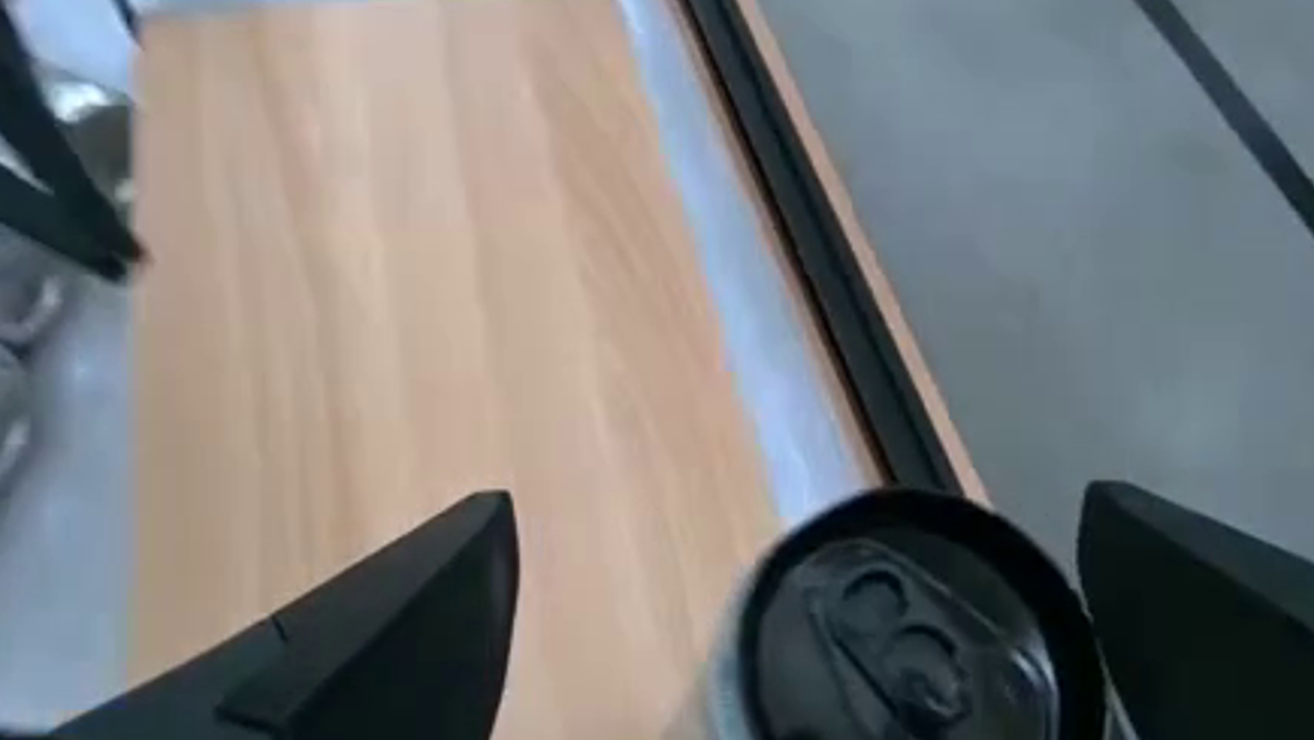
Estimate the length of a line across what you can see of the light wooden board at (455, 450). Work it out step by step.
Physical span ≈ 19.6 cm
Endpoints: (136, 447), (755, 453)
Span in pixels = √((755 - 136)² + (453 - 447)²) = 619 px
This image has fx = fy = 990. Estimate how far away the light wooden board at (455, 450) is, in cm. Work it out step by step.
Depth = focal length · physical span / span in pixels = 990 · 19.6 / 619 = 31.3 cm
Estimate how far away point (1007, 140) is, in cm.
166.5
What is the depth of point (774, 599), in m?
0.140
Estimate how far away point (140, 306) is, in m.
0.331
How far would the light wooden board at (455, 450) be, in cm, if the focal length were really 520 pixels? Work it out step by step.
Depth = focal length · physical span / span in pixels = 520 · 19.6 / 619 = 16.5 cm
